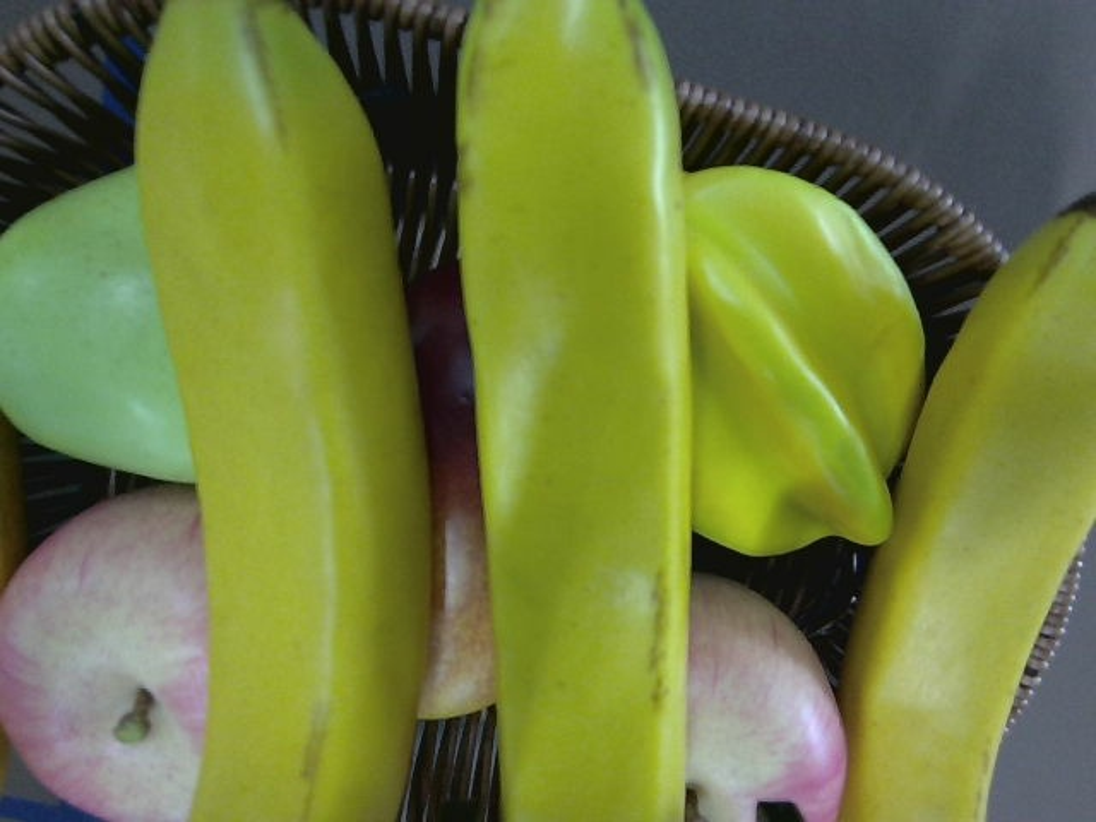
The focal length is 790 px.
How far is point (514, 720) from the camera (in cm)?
14.7
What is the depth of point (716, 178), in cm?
15.5
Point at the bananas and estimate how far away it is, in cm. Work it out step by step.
Position in the image: (574, 428)
Endpoints: (477, 415), (691, 406)
Size in pixels = √((691 − 477)² + (415 − 406)²) = 214 px
True size ≈ 3.5 cm
Distance from the camera = focal length × true size ÷ size in pixels = 790 × 3.5 ÷ 214 = 12.9 cm
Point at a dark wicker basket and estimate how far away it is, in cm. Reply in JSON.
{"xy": [822, 163], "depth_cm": 16.9}
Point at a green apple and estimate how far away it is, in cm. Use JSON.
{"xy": [86, 343], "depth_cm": 15.1}
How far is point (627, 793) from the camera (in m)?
0.146
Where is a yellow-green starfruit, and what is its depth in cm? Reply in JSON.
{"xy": [797, 360], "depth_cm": 14.6}
